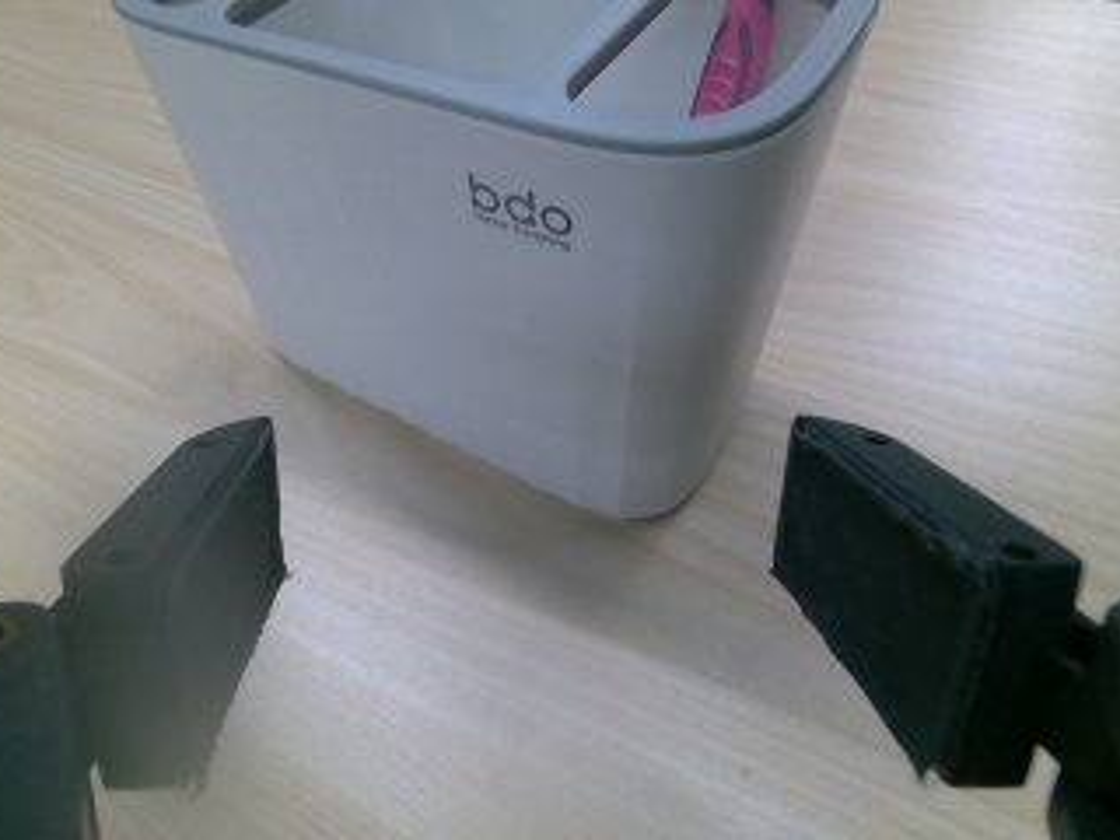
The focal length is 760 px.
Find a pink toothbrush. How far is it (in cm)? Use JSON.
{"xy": [736, 40], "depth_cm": 14.6}
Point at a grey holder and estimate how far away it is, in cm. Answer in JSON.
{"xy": [512, 246], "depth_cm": 13.6}
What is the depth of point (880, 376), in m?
0.22
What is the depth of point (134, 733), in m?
0.07
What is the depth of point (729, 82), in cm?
15.0
